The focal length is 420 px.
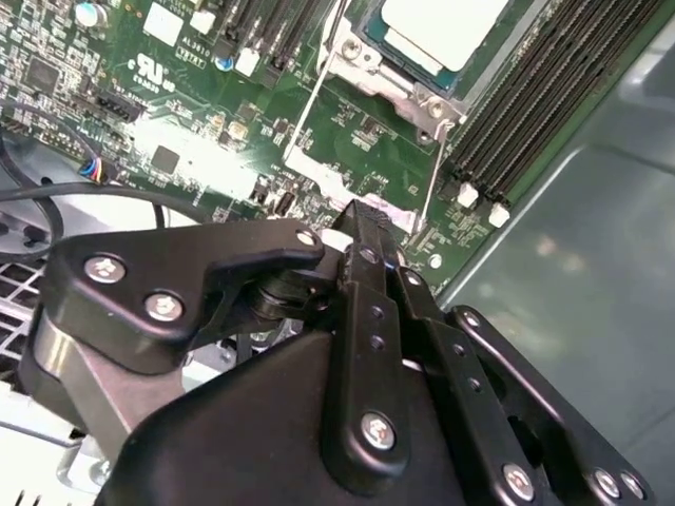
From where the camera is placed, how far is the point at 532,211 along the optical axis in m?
0.212

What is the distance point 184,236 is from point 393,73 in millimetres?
133

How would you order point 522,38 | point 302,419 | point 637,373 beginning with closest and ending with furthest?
point 302,419 < point 637,373 < point 522,38

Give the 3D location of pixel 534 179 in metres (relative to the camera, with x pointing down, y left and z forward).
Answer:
(-0.036, -0.103, 0.216)

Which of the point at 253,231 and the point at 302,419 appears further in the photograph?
the point at 253,231

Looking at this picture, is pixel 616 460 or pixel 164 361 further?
pixel 616 460

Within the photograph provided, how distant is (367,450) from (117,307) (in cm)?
4.5

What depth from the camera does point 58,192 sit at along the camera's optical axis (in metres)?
0.188

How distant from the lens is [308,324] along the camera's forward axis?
4.63 inches

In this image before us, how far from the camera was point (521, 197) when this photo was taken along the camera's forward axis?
0.219 meters

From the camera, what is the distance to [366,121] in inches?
7.80

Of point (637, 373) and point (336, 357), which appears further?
point (637, 373)

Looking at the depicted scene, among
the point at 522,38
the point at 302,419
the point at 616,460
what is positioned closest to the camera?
the point at 302,419

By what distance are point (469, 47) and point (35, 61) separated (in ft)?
0.612

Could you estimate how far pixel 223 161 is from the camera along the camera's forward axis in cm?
20.2

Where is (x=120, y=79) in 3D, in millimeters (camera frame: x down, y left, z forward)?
(-75, 95, 183)

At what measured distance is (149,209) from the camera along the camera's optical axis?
0.222 meters

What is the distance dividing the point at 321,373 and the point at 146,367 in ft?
0.102

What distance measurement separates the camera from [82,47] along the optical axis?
176mm

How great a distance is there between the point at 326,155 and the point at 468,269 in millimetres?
102

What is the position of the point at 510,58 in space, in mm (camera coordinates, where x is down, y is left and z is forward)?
(-87, -79, 188)

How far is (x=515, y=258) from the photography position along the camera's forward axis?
20.8 centimetres

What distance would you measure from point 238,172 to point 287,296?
11.0 centimetres
